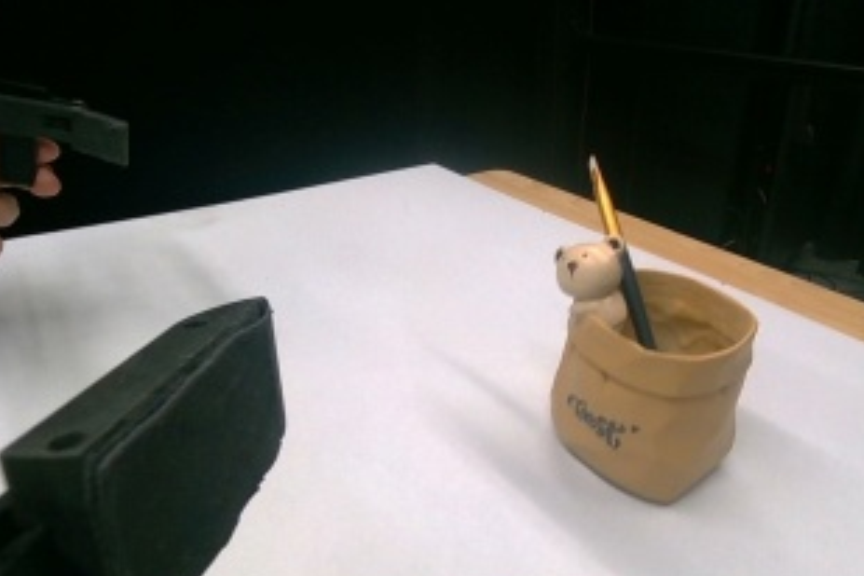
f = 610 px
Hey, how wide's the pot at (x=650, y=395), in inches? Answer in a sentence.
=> The real width of the pot at (x=650, y=395) is roughly 2.9 inches.
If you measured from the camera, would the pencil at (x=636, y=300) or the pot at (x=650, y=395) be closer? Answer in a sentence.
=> Between the pencil at (x=636, y=300) and the pot at (x=650, y=395), the one more in the foreground is the pot.
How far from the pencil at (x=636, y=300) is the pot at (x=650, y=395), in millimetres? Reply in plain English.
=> Straight-line distance, the pot at (x=650, y=395) to the pencil at (x=636, y=300): 52 millimetres.
